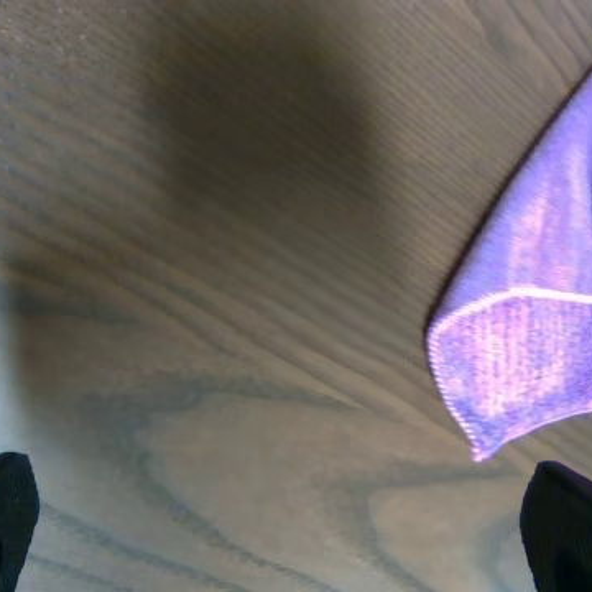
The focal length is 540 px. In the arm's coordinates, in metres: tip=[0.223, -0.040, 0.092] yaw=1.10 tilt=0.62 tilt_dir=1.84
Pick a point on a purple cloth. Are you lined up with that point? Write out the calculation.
Purple cloth: at (576, 321)
Going straight down, the gripper lands at: (135, 376)
Error right in the picture: about 0.230 m
Error up in the picture: about 0.011 m
Picture right, in the arm's axes = (cos(yaw), sin(yaw)) = (cos(1.10), sin(1.10)) = (0.454, 0.891)
Picture up, in the arm's axes = (-sin(yaw), cos(yaw)) = (-0.891, 0.454)
Move = error right * picture right + error up * picture up = 0.230 * (0.454, 0.891) + 0.011 * (-0.891, 0.454) = (0.095, 0.210) m
Goal = tip + move = (0.223, -0.040) + (0.095, 0.210) = (0.318, 0.170) m
Length of the move = sqrt(0.095^2 + 0.210^2) = 0.230 m
Lined up (within 0.02 m)? 0.230 >= 0.02, so no
